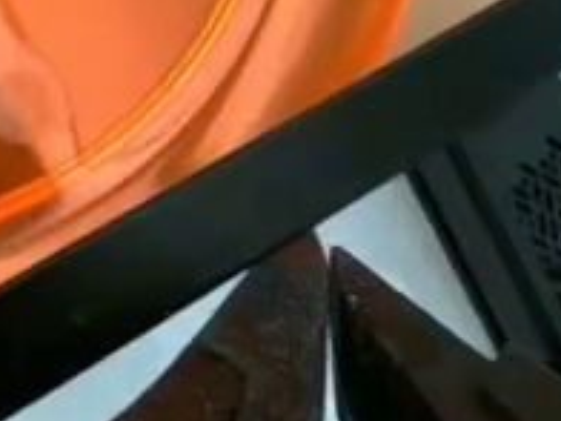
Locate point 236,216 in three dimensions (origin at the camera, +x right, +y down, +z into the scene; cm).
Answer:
(-0.5, 0.0, 9.6)

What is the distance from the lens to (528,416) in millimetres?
66

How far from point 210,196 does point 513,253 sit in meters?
0.234

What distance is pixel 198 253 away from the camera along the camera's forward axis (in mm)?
94

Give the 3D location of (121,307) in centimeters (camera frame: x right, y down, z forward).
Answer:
(-1.6, 0.9, 9.2)

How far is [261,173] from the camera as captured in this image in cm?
9.7

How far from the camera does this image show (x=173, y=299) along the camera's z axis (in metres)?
0.094

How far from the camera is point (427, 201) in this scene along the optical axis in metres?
0.313

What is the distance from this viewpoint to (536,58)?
0.348 feet

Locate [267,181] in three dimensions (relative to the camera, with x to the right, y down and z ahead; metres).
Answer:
(-0.001, -0.003, 0.097)

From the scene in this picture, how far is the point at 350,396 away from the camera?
91mm

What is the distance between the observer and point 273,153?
9.7 cm

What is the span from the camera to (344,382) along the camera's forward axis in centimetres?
9.1
